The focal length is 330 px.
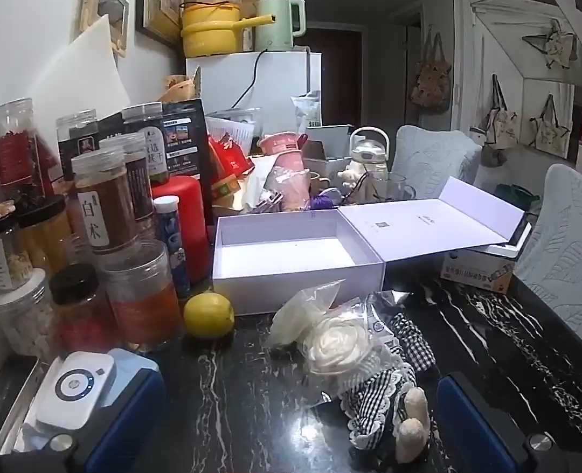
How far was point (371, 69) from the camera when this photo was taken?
3.618m

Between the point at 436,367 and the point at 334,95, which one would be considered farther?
the point at 334,95

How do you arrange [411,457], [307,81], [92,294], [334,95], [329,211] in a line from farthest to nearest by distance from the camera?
[334,95]
[307,81]
[329,211]
[92,294]
[411,457]

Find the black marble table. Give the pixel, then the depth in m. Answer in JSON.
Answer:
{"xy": [488, 343], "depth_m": 0.345}

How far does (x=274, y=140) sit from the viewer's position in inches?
27.32

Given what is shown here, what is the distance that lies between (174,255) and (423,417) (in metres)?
0.350

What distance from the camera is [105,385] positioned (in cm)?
24.4

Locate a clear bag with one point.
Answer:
(334, 343)

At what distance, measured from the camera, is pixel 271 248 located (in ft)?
1.925

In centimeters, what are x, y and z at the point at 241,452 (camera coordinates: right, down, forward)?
(-4.3, 18.0, 23.3)

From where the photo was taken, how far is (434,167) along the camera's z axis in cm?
91.2

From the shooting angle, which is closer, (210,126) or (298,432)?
(298,432)

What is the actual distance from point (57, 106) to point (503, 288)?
2.462ft

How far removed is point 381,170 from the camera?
2.443ft

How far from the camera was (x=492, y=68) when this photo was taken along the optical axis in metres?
1.791

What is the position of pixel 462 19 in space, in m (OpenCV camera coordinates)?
(1.110, -1.491, 1.638)

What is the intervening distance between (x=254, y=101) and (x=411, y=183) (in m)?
0.644

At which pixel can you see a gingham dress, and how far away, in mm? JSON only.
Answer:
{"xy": [386, 397], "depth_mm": 231}

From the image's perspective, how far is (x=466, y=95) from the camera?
1851 mm

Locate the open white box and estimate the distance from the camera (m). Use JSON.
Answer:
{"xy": [294, 257], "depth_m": 0.556}

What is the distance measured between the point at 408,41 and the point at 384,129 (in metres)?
1.097
